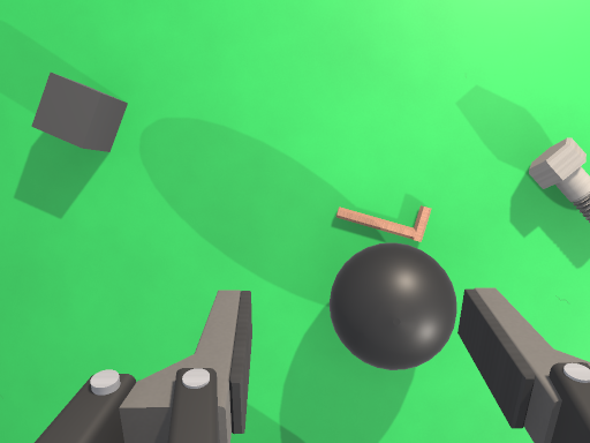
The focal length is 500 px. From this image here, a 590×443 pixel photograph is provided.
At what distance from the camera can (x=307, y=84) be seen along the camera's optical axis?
0.984 feet

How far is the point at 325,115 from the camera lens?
300 millimetres

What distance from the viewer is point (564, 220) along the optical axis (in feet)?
0.943

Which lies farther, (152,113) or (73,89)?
(152,113)

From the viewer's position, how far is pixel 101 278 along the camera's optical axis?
32.4cm

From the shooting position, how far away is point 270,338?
313 mm

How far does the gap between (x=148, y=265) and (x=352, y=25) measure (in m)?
0.193

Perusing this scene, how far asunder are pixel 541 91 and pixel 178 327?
0.258 meters

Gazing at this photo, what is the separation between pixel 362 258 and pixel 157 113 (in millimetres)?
158

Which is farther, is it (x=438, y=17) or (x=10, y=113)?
(x=10, y=113)

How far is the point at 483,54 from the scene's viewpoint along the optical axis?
28.7 centimetres

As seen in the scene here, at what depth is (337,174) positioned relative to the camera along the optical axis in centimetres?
30.1

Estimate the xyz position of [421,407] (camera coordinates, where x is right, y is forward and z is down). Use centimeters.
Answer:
(7.6, 30.5, 11.3)

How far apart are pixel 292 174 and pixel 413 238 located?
0.266ft

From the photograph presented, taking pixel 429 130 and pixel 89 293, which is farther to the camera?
pixel 89 293

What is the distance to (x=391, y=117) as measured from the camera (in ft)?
0.969

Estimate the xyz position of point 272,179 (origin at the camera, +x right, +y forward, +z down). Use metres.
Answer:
(-0.014, 0.306, -0.026)
